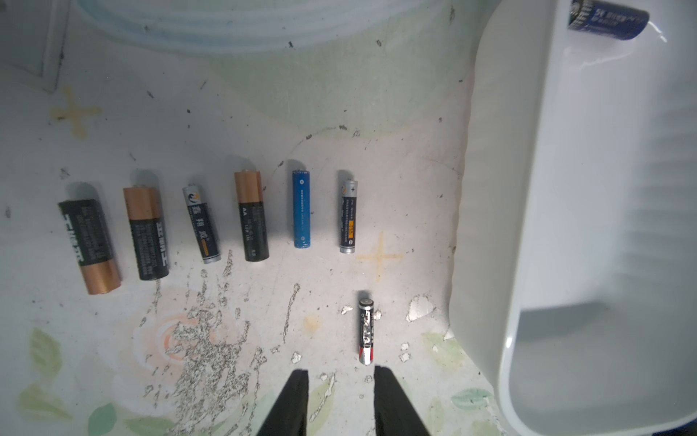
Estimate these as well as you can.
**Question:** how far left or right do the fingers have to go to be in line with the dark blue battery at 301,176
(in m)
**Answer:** left 0.024 m

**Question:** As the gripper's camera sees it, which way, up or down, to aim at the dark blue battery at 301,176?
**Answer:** up

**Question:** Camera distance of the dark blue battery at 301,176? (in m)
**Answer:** 0.140 m

